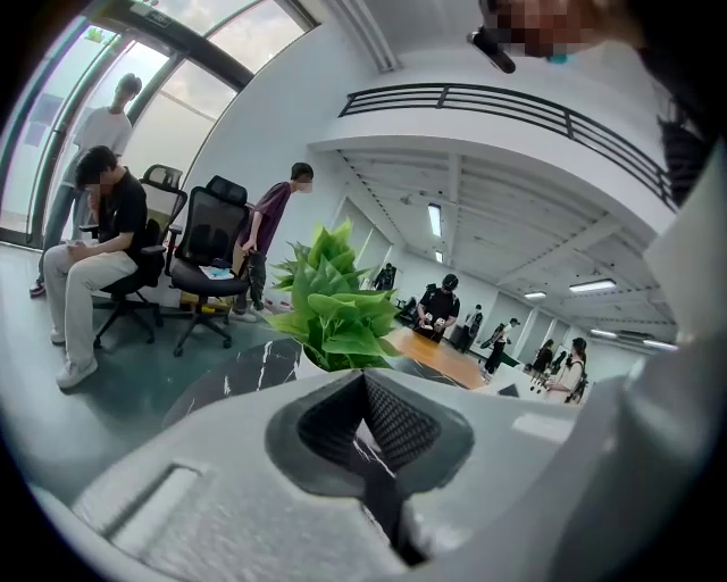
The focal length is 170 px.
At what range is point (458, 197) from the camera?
2116mm

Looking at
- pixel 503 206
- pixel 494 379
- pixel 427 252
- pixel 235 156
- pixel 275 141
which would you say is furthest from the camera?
pixel 427 252

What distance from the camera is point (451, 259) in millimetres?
4888

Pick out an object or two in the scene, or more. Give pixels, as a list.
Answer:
- plant (335, 306)

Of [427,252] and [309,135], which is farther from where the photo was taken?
[427,252]

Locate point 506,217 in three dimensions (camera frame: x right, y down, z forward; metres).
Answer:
(2.226, -1.110, 2.120)

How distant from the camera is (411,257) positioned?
531.5cm

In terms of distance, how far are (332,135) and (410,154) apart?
3.512ft

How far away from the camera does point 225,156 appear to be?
52.37 inches

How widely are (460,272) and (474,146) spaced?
14.281 ft

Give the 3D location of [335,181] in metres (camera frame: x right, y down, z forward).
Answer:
(-0.503, -1.931, 2.777)

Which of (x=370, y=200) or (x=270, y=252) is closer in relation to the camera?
(x=270, y=252)

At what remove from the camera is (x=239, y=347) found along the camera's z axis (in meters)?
1.25

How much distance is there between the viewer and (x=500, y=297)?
4.36 metres

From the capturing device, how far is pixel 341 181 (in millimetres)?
2883

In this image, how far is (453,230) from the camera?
340.5 cm

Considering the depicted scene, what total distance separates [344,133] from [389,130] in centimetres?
63.6

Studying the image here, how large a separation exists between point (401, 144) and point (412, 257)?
3993 millimetres
